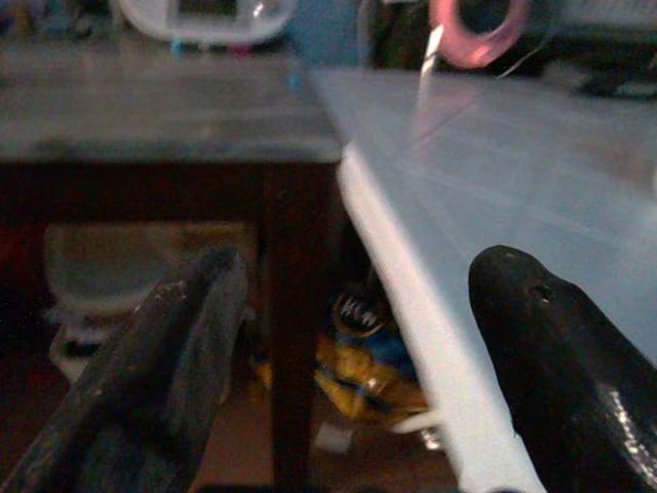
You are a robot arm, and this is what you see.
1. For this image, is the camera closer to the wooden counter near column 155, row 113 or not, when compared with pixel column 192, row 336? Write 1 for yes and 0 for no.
0
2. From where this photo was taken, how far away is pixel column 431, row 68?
66.5 cm
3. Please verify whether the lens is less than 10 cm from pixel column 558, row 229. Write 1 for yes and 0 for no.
0
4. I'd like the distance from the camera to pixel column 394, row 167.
30.2 cm
